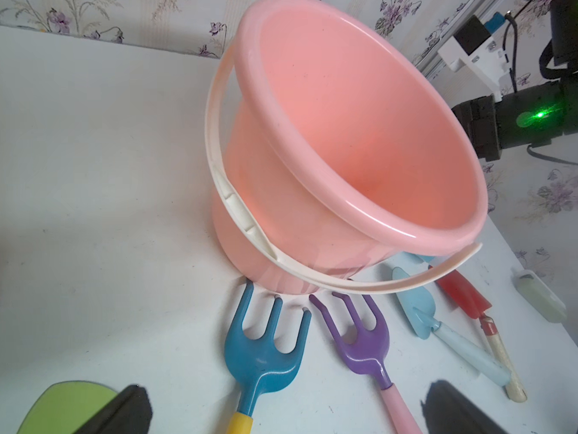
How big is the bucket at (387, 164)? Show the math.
Actual size ≈ 21.9 cm
Opposite edges: (346, 14), (346, 292)
Apparent size = 292 − 14 = 278 px
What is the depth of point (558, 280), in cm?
65.8
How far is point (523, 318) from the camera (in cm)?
52.7
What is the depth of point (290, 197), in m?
0.174
